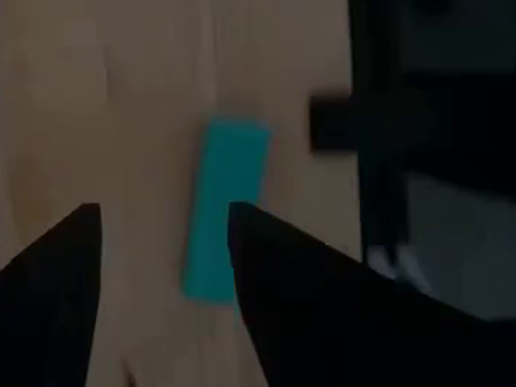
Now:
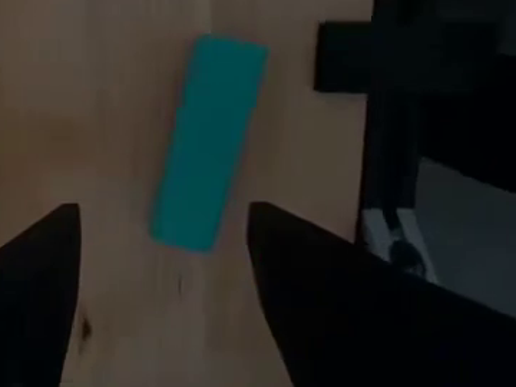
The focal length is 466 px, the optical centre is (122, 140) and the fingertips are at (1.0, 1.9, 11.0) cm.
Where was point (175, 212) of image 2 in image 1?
[203, 271]
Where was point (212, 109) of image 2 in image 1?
[227, 182]
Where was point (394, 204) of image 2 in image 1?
[392, 241]
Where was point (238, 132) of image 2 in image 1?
[251, 199]
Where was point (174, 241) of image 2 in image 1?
[203, 296]
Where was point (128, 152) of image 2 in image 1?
[155, 221]
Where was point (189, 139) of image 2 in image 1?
[209, 209]
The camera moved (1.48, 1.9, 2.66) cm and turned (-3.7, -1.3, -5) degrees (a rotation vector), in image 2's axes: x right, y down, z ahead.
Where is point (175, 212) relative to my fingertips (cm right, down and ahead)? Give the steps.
In image 1: (203, 271)
Lens distortion: small
Corrected for the turn = (203, 271) rotated by (3.7, 1.3, 5) degrees = (202, 246)
Disparity in y = 246 − 212 = 34 px
Pixels from centre = 246 − 140 = 106 px
Depth = (focal length × move down − pixels from centre × move ahead) / disparity = (466 × 1.9 − 106 × 2.66) / 34 = (885.4 − 281.96) / 34 = 603.44 / 34 = 17.7 cm
Right of the camera = (x − centre x) × depth / focal length = (175 − 122) × 17.7 / 466 = 2.0 cm
Down from the camera = (y − centre y) × depth / focal length = (212 − 140) × 17.7 / 466 = 2.7 cm
From the fingertips = (right, down, depth) − fingertips = (2.0, 2.7, 17.7) − (1.0, 1.9, 11.0) = (1.0, 0.8, 6.7) cm
Between the fingers? no
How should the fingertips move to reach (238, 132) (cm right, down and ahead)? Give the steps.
In image 1: (251, 199)
Lens distortion: small
Corrected for the turn = (251, 199) rotated by (3.7, 1.3, 5) degrees = (257, 180)
Disparity in y = 180 − 132 = 48 px
Pixels from centre = 180 − 140 = 40 px
Depth = (focal length × move down − pixels from centre × move ahead) / disparity = (466 × 1.9 − 40 × 2.66) / 48 = (885.4 − 106.4) / 48 = 779 / 48 = 16.2 cm
Right of the camera = (x − centre x) × depth / focal length = (238 − 122) × 16.2 / 466 = 4.0 cm
Down from the camera = (y − centre y) × depth / focal length = (132 − 140) × 16.2 / 466 = -0.3 cm
From the fingertips = (right, down, depth) − fingertips = (4.0, -0.3, 16.2) − (1.0, 1.9, 11.0) = (3.0, -2.2, 5.2) cm
Between the fingers? no
